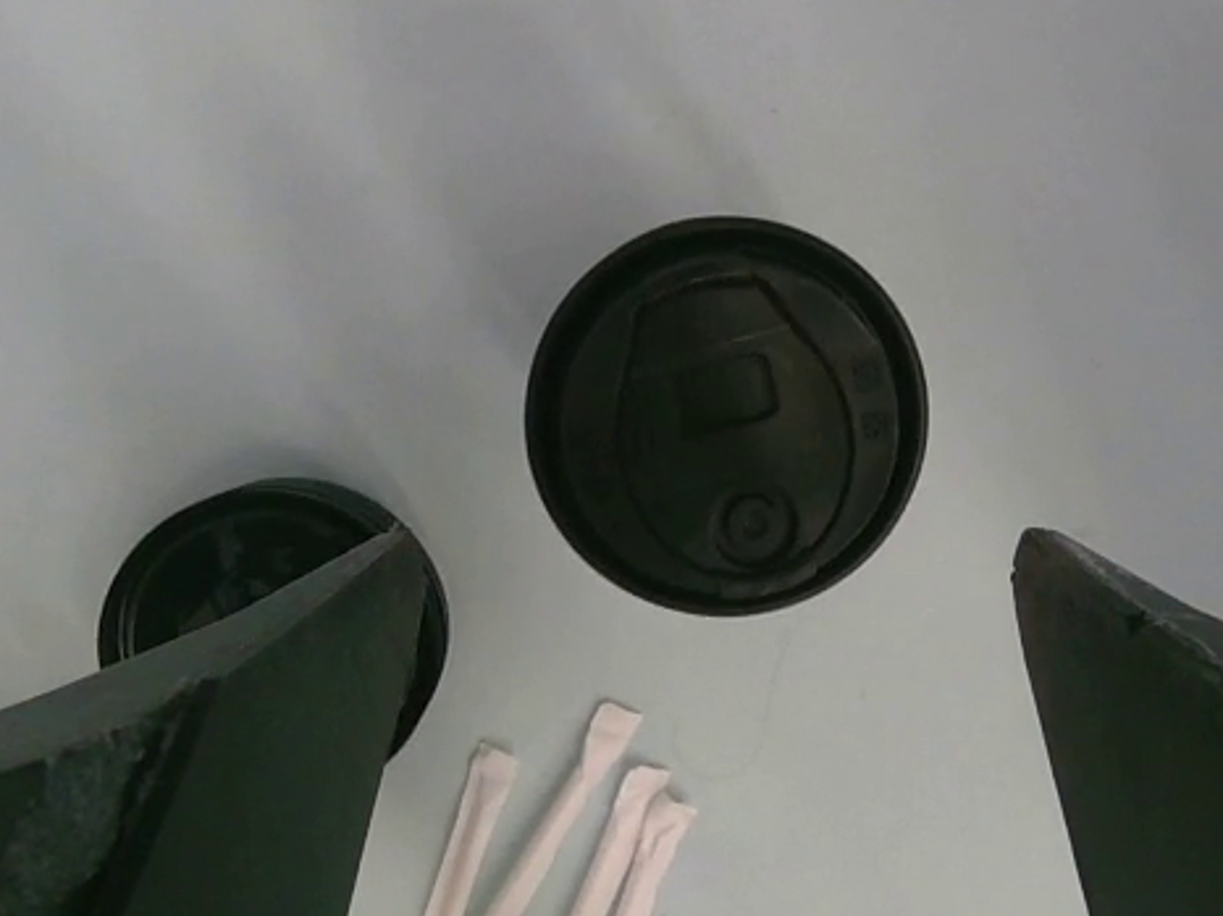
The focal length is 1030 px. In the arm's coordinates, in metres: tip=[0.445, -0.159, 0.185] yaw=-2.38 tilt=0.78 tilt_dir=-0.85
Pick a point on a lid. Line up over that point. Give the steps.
Lid: at (725, 416)
Going straight down, the gripper lands at: (706, 474)
Gap right in the image: about 0.005 m
Gap up in the image: about 0.012 m
Image right, in the arm's axes = (cos(yaw), sin(yaw)) = (cos(-2.38), sin(-2.38)) = (-0.724, -0.690)
Image up, in the arm's axes = (-sin(yaw), cos(yaw)) = (0.690, -0.724)
Move = gap right * image right + gap up * image up = 0.005 * (-0.724, -0.690) + 0.012 * (0.690, -0.724) = (0.005, -0.012) m
Target = tip + move = (0.445, -0.159) + (0.005, -0.012) = (0.450, -0.171) m
Distance to move = sqrt(0.005^2 + (-0.012)^2) = 0.013 m
Lined up before moving (within 0.02 m)? 0.013 < 0.02, so yes
